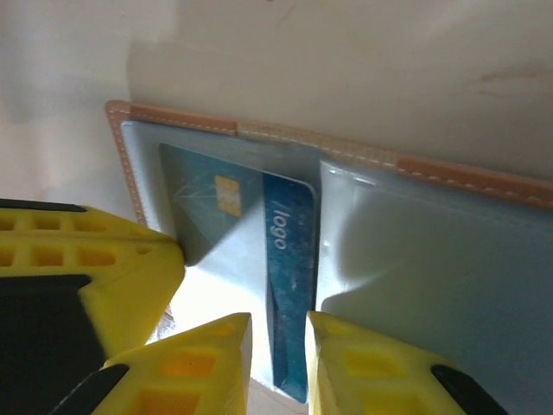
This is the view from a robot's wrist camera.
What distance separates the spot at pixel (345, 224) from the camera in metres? 0.080
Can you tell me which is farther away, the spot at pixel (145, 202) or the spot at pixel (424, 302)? spot at pixel (145, 202)
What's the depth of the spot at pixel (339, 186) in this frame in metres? 0.077
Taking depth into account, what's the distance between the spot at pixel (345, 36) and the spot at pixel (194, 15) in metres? 0.042
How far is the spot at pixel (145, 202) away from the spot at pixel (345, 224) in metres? 0.080
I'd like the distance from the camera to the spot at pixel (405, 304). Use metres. 0.080
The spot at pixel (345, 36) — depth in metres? 0.065
